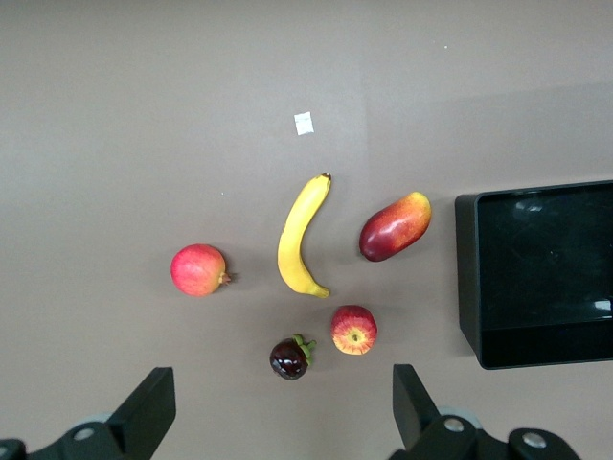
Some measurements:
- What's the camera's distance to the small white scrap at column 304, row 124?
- Around 0.547 m.
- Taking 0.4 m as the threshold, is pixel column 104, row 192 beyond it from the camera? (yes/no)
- Yes
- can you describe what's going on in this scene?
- several pieces of fruit, or realistic copies of them, are spread out on a plain grey surface. there's an empty-looking black container off to the right and a little white scrap near the top. two dark gripper parts reach in from the bottom edge.
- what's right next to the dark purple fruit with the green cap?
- a small red apple is next to it, just to the right.
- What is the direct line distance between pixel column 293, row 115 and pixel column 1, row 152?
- Around 0.456 m, point to point.
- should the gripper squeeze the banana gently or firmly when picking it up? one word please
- gently
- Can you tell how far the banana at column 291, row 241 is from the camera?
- 0.546 m, roughly.
